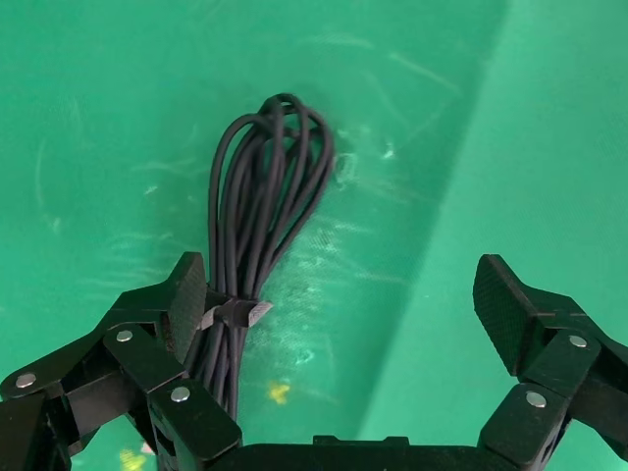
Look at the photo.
1. what is distance of the point at (545, 96) to the camera
The point at (545, 96) lies at roughly 19.9 cm from the camera.
2. Is the point at (564, 110) in excess of 41 cm from the lens? Reply YES or NO.
NO
3. distance from camera to the point at (96, 318)?
The point at (96, 318) is at a depth of 20.9 cm.
4. Let me know the depth of the point at (108, 193).
The z-distance from the camera to the point at (108, 193) is 20.1 cm.
5. what is distance of the point at (164, 215) to the camera
From where the picture was taken, the point at (164, 215) is about 20.3 cm away.
6. Less than 10 cm between the lens and the point at (618, 185)? Reply YES or NO.
NO
7. What's the camera depth reading for the point at (553, 237)?
The point at (553, 237) appears at a camera distance of 20.8 cm.
